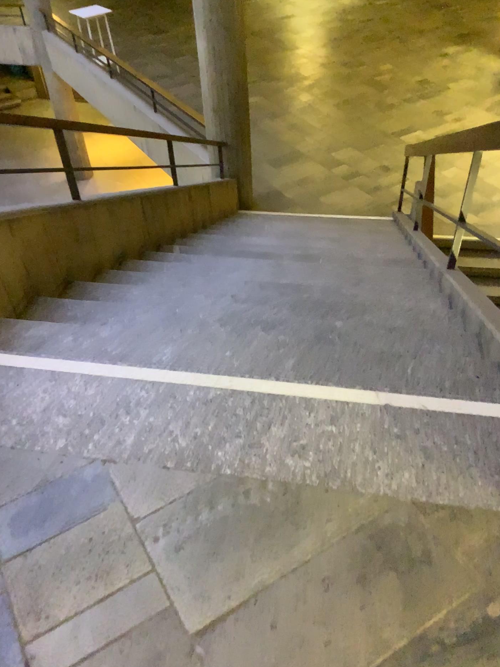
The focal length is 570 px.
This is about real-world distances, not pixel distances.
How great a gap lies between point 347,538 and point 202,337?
3.59 ft

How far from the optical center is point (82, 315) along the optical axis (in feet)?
8.02

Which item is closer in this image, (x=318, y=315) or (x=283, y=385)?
(x=283, y=385)

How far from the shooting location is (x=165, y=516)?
1396mm

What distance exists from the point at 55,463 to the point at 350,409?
83 centimetres

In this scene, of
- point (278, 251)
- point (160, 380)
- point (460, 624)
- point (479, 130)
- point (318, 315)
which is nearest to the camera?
point (460, 624)

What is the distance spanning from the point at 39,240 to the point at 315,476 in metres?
1.77

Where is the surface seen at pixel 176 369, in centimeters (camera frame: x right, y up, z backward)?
(-25, -12, -194)

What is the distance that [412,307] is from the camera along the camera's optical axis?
276cm

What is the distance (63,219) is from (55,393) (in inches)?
53.8

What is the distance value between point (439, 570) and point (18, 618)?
933mm

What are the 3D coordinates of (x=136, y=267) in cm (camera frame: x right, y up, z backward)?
(-70, 41, -348)

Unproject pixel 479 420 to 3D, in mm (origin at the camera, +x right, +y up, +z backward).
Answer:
(639, -242, -1582)

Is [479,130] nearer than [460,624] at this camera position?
No

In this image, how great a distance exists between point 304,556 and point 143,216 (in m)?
3.09

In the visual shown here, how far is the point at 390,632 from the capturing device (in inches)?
46.7

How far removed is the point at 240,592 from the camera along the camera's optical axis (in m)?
1.26

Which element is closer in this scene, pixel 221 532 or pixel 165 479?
pixel 221 532

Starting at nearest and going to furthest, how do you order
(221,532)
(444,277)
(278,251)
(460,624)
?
(460,624), (221,532), (444,277), (278,251)

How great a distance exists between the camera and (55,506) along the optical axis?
143 centimetres

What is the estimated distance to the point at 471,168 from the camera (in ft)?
9.55

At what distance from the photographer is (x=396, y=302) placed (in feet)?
9.24

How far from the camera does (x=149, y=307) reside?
2.62 meters
